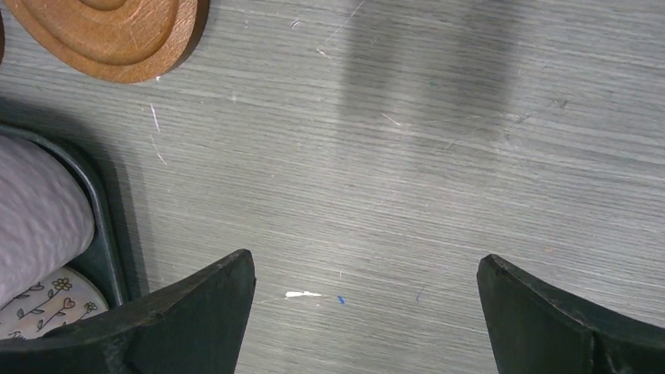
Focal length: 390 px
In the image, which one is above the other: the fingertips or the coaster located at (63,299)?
The fingertips appear above the coaster located at (63,299) in the image.

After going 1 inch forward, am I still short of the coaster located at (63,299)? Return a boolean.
true

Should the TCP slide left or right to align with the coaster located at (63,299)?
The lateral correction needed for the coaster located at (63,299) is to the left.

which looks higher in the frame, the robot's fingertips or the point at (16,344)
The robot's fingertips are higher in the frame.

